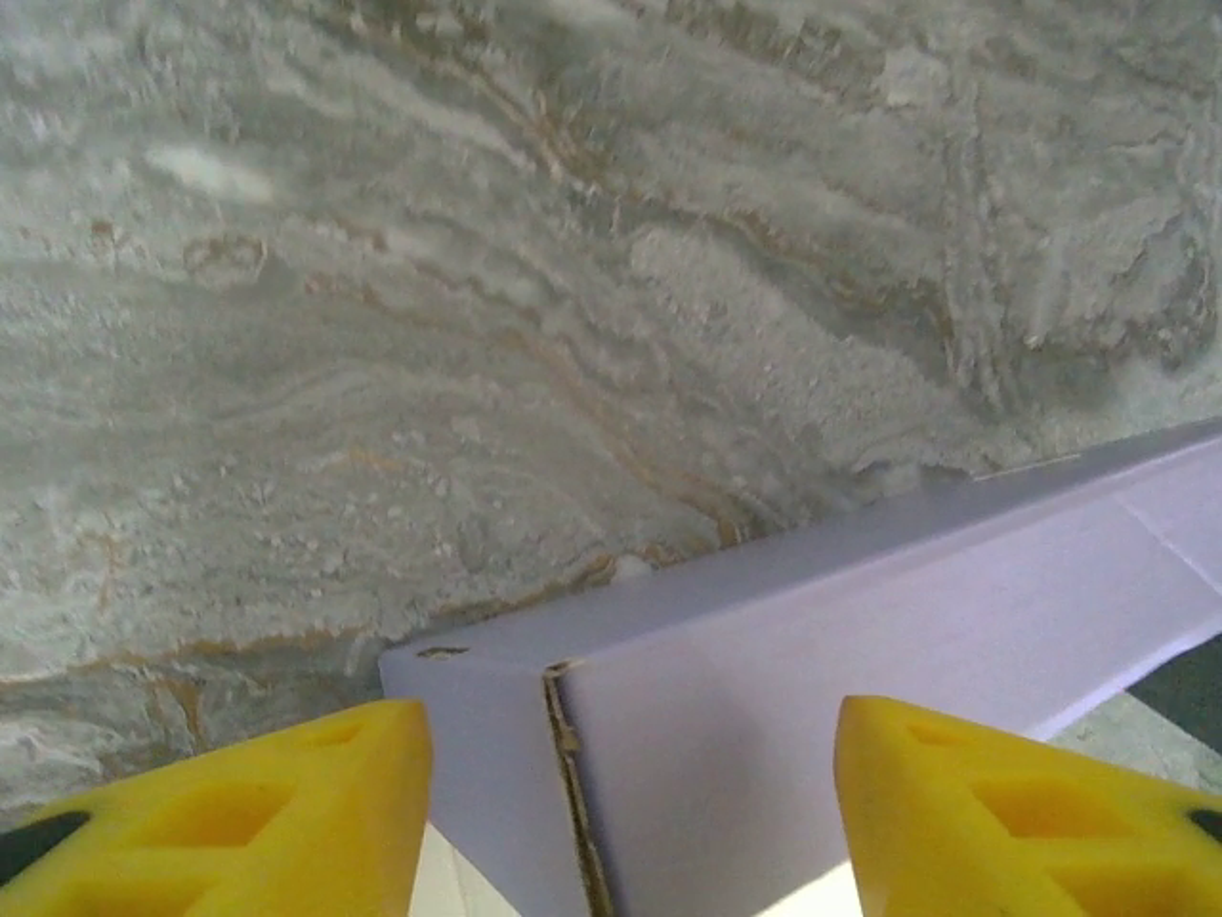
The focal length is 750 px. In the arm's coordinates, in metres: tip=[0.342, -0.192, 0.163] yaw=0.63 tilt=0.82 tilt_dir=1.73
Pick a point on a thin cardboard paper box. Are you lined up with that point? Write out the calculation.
Thin cardboard paper box: at (634, 734)
Going straight down, the gripper lands at: (630, 741)
Error right in the image ≈ 0.000 m
Error up in the image ≈ 0.001 m
Image right, in the arm's axes = (cos(yaw), sin(yaw)) = (cos(0.63), sin(0.63)) = (0.808, 0.589)
Image up, in the arm's axes = (-sin(yaw), cos(yaw)) = (-0.589, 0.808)
Move = error right × image right + error up × image up = 0.000 × (0.808, 0.589) + 0.001 × (-0.589, 0.808) = (-0.001, 0.001) m
Target = tip + move = (0.342, -0.192) + (-0.001, 0.001) = (0.341, -0.191) m
Distance to move = √((-0.001)² + 0.001²) = 0.001 m
Lined up (within 0.02 m)? 0.001 < 0.02, so yes
